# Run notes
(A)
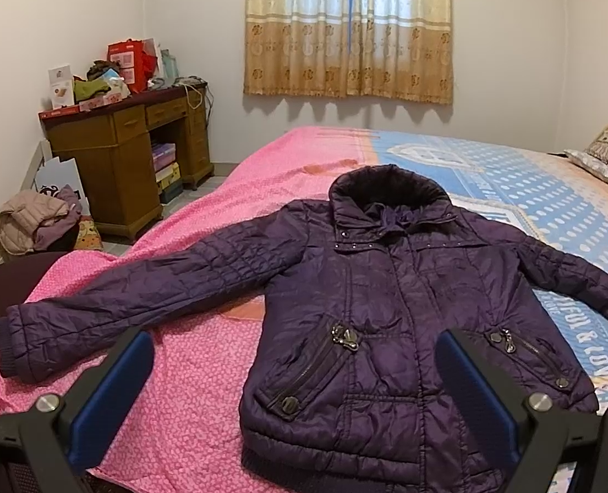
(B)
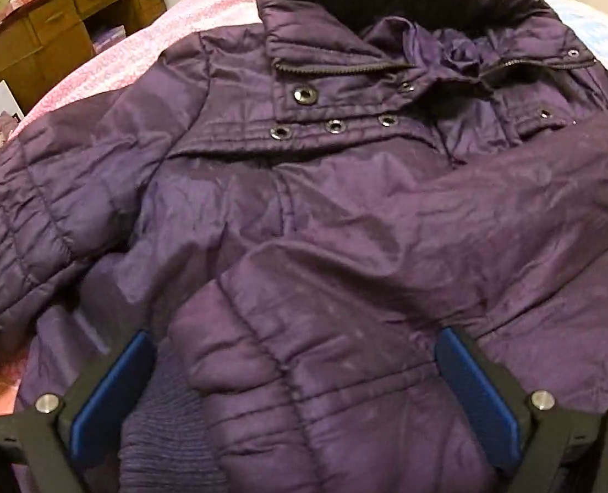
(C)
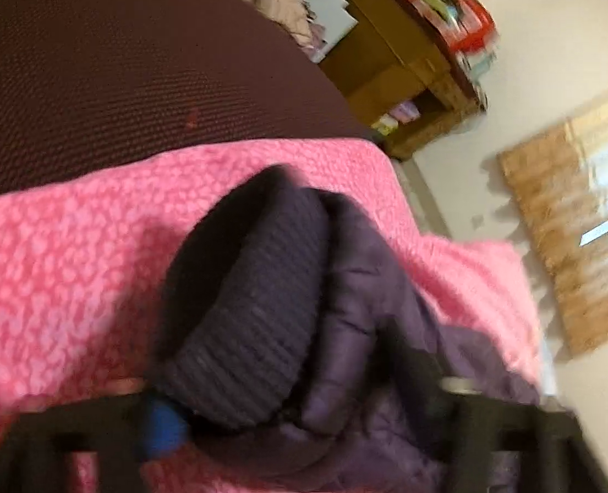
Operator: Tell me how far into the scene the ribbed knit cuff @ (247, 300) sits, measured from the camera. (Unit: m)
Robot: ~0.073 m.
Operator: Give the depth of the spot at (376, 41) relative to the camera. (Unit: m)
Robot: ~1.212 m.
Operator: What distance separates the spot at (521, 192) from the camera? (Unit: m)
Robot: ~1.790 m.
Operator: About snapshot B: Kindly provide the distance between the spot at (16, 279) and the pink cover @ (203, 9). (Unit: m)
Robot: ~0.427 m.
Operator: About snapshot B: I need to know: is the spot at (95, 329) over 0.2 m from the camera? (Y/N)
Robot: N.
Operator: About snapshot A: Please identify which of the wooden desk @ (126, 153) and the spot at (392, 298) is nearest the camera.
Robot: The spot at (392, 298).
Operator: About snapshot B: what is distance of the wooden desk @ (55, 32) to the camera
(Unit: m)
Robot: ~0.848 m.
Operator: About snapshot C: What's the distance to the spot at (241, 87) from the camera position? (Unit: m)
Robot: ~0.195 m.
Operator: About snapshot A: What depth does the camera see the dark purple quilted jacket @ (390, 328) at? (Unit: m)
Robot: ~0.355 m.
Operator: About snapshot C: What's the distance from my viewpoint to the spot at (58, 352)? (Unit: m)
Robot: ~0.075 m.
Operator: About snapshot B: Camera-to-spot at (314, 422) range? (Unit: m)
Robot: ~0.072 m.
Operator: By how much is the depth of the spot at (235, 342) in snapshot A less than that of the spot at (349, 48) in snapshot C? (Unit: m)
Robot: 0.908 m.
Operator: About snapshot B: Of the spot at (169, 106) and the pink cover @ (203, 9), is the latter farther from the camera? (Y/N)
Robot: Y.
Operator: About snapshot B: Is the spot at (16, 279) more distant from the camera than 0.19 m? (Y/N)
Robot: N.
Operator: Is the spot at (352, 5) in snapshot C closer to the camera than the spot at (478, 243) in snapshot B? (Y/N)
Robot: N.
